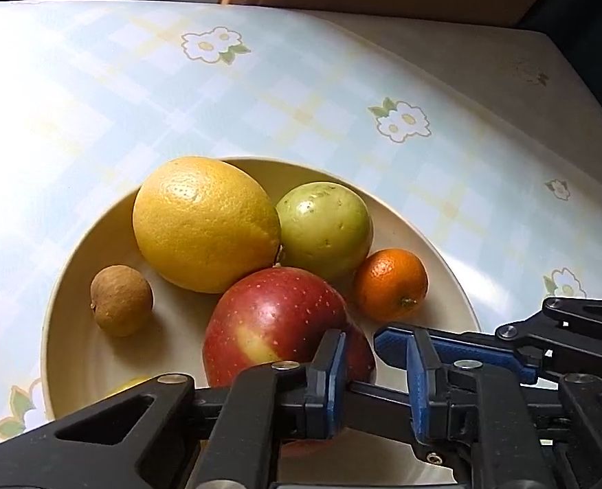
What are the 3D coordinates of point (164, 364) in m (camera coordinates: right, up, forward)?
(-0.058, -0.050, 0.208)

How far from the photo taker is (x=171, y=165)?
0.675 ft

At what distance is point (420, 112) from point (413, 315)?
16.6 cm

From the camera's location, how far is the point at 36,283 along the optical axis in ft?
0.69

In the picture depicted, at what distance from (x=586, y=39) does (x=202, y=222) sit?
1.716 feet

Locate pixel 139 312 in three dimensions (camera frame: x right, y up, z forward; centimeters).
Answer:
(-6.5, -2.7, 19.7)

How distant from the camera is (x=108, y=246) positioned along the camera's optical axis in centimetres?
20.5

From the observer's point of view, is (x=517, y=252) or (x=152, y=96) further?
(x=517, y=252)

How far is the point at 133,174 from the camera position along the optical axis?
25.2cm

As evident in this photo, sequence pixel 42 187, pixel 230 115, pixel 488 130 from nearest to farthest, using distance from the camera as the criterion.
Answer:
1. pixel 42 187
2. pixel 230 115
3. pixel 488 130

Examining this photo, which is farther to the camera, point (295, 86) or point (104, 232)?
point (295, 86)

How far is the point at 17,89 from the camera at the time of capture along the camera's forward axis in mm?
252

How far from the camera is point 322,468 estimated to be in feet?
0.68

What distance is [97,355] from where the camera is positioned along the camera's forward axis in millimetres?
195

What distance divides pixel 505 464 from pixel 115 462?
0.06 meters

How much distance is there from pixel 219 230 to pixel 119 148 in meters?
0.10

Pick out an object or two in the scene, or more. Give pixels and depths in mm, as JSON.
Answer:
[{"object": "big yellow citrus", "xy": [207, 223], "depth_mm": 190}, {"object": "red apple", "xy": [272, 319], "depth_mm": 163}, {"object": "desk", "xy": [313, 86], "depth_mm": 329}, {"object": "brown fruit", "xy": [122, 300], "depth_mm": 192}, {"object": "cream bowl", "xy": [418, 242], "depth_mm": 257}]

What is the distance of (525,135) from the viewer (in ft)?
1.26
